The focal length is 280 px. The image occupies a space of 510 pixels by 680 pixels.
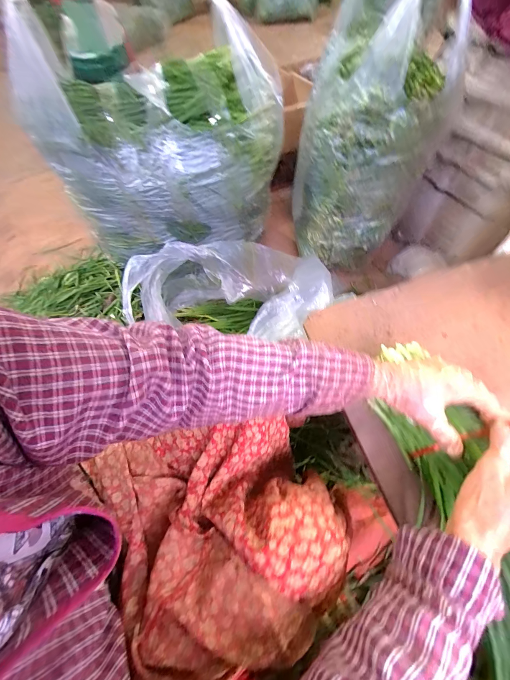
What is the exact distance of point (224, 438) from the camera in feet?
1.18

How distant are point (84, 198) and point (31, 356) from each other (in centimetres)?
72.6

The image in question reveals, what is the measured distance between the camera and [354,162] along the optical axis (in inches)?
27.28

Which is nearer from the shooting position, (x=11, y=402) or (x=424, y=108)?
(x=11, y=402)

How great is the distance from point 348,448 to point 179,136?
86.4 cm

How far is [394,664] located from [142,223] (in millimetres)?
934

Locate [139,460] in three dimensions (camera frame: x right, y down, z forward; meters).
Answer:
(-0.147, 0.157, 0.360)

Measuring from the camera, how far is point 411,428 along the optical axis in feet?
1.09

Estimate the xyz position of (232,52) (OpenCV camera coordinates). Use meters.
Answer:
(-0.045, -0.609, 0.602)

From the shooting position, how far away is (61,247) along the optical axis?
1.30 m

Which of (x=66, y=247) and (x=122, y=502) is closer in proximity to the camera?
(x=122, y=502)

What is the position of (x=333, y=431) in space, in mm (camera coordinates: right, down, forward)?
(216, 251, 732)

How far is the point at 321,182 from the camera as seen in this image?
2.566 ft

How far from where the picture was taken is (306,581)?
25.7 centimetres

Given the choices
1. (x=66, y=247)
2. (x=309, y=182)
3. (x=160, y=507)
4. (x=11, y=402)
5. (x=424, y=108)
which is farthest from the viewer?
(x=66, y=247)

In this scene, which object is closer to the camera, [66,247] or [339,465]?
[339,465]

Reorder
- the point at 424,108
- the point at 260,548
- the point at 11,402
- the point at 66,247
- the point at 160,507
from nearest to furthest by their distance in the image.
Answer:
the point at 11,402, the point at 260,548, the point at 160,507, the point at 424,108, the point at 66,247

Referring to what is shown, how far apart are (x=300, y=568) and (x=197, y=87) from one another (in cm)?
90.2

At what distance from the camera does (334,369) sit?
0.30m

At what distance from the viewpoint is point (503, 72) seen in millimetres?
635

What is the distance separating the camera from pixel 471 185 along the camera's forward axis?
79.3 cm

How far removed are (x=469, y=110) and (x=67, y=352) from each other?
1022 mm

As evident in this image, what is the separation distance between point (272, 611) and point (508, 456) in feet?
0.86
